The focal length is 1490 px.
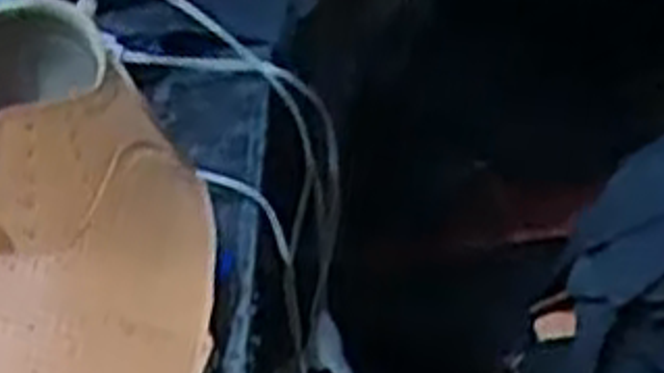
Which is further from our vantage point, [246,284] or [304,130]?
[304,130]

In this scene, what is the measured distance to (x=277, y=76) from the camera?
98.0 cm

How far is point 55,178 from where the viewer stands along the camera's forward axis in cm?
66.5

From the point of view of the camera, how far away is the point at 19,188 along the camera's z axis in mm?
654

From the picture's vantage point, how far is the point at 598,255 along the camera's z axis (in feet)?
3.41

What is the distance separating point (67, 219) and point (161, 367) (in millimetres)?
84

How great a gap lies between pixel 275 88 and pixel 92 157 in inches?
12.03

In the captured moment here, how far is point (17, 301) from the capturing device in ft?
2.06

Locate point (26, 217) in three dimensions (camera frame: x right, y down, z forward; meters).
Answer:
(-0.136, 0.014, 0.655)

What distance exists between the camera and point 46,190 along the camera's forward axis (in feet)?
2.17

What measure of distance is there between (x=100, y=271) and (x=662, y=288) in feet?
1.54

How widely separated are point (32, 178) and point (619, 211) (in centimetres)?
54.8

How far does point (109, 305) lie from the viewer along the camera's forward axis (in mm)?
645

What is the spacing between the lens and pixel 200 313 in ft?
2.17

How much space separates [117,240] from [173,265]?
28 mm

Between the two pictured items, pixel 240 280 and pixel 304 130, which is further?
pixel 304 130

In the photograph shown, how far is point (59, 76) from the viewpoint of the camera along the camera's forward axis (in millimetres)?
747

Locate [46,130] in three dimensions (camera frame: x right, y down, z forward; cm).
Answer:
(-13.0, -2.6, 67.0)

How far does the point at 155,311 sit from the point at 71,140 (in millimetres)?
91

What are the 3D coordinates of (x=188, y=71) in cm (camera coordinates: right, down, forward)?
(-9.3, -7.4, 96.1)
